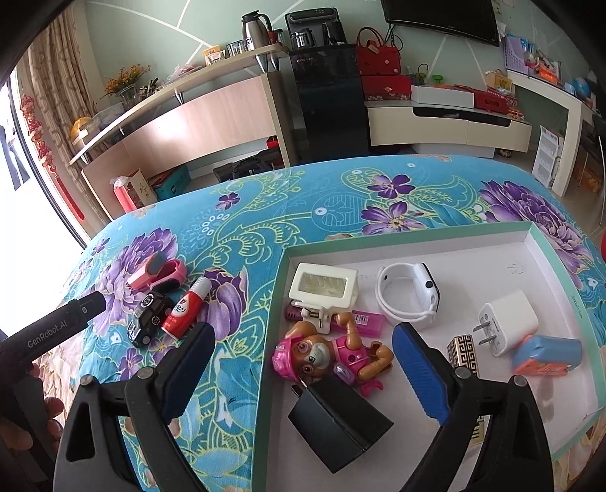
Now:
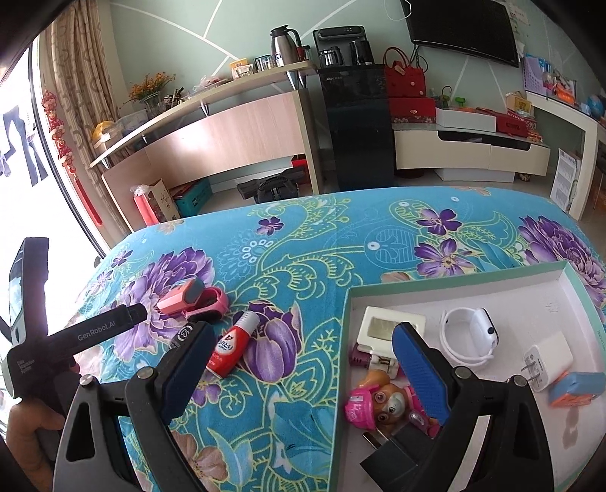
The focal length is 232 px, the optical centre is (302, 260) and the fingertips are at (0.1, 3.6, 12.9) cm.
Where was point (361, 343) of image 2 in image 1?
[292, 297]
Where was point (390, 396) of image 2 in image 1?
[313, 346]
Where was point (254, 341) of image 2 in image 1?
[206, 304]
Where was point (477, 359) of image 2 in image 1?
[417, 315]
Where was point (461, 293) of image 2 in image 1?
[404, 251]
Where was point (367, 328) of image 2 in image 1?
[298, 283]
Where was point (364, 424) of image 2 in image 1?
[288, 374]
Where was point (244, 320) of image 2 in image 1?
[198, 285]
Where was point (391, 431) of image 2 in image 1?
[315, 383]
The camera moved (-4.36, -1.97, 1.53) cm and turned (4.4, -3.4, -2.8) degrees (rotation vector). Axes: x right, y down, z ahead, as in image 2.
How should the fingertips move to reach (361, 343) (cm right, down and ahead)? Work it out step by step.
In image 1: (292, 297)
Lens distortion: small
Without the rotation = (292, 297) rotated by (-4.4, 3.4, 2.8) degrees = (303, 315)
Parallax in x = 303 − 361 = -58 px
Pixels from centre = 303 − 302 = 1 px
Depth = (focal length × move right − pixels from centre × move ahead) ÷ parallax = (232 × (-4.36) − 1 × 1.53) ÷ (-58) = (-1011.52 − 1.53) ÷ (-58) = -1013.05 ÷ (-58) = 17.5 cm
Right of the camera ≈ 4.8 cm
Down from the camera ≈ 6.7 cm
From the fingertips = (right, down, depth) − fingertips = (4.8, 6.7, 17.5) − (0.1, 3.6, 12.9) = (4.7, 3.1, 4.6) cm
If I closed now, would that point be between the fingertips? no
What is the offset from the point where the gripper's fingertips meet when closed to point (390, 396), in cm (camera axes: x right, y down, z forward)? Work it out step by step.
In image 1: (313, 346)
Lens distortion: too large to triangulate
Depth by eye ≈ 12.1 cm
Right of the camera ≈ 5.6 cm
Down from the camera ≈ 8.6 cm
From the fingertips = (right, down, depth) − fingertips = (5.6, 8.6, 12.1) − (0.1, 3.6, 12.9) = (5.5, 5.0, -0.8) cm
If I closed now, would that point be between the fingertips? no
